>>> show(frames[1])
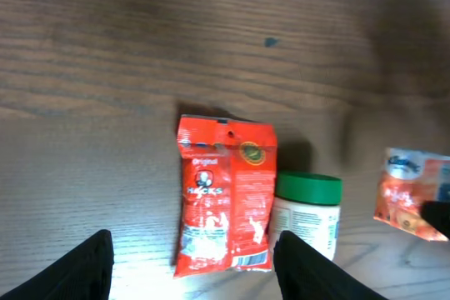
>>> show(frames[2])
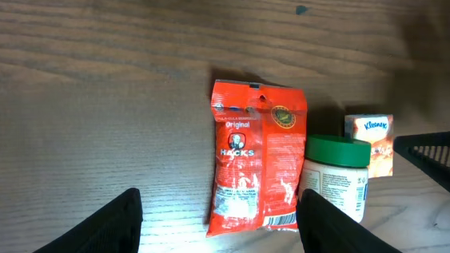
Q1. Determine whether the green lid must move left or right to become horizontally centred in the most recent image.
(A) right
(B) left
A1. B

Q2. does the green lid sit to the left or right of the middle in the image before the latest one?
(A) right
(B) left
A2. A

